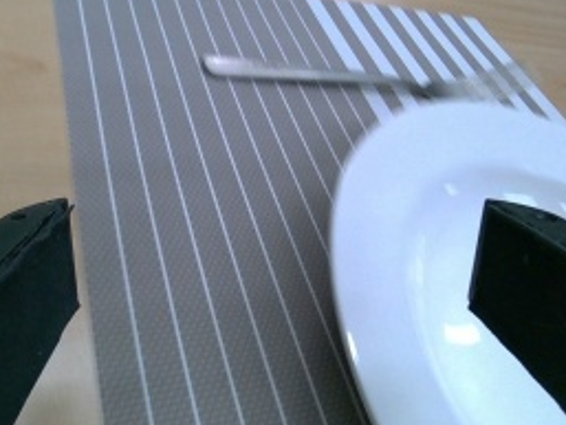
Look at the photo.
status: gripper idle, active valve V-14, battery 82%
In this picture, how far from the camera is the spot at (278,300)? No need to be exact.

170 mm

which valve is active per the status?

V-14

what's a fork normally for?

Picking up and eating food

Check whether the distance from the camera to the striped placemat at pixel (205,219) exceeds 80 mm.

Yes

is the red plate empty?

The plate is white, not red, and the part in view looks empty.

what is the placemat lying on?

The placemat is lying on a wooden-looking surface.

